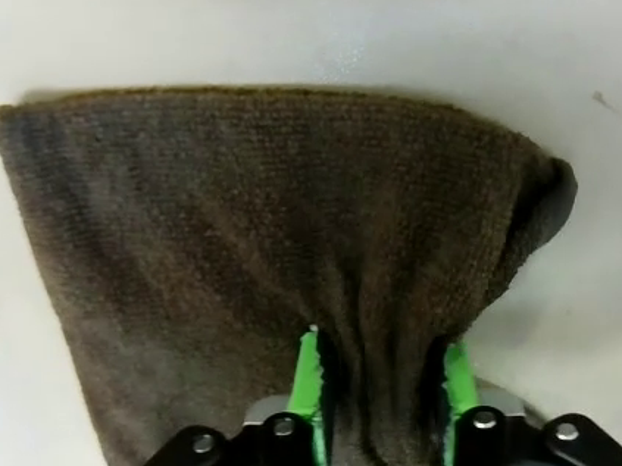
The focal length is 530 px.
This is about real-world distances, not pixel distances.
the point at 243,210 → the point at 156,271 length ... 1.4 inches
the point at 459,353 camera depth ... 5.1 inches
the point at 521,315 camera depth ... 5.9 inches
